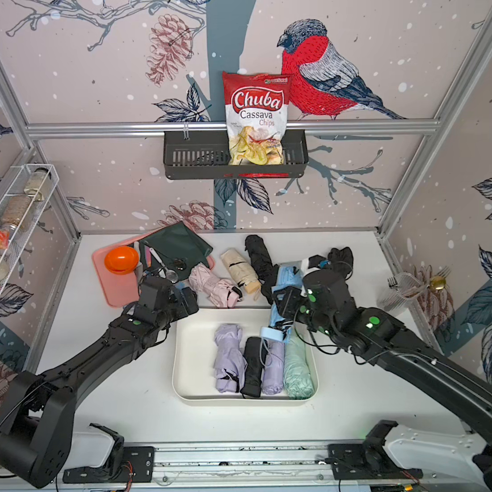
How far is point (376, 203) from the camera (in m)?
1.22
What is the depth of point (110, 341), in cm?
57.4
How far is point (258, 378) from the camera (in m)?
0.84
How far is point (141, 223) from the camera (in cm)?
125.1
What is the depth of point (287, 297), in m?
0.67
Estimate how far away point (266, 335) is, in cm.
74.2
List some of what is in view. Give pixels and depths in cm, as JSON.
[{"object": "pink plastic tray", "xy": [116, 288], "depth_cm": 107.6}, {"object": "dark green cloth pouch", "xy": [177, 242], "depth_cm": 119.6}, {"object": "clear cutlery holder", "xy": [405, 291], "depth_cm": 98.4}, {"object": "orange bowl", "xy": [121, 260], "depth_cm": 109.1}]
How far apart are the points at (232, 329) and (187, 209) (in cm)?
51.0
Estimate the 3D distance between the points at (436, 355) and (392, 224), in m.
0.86
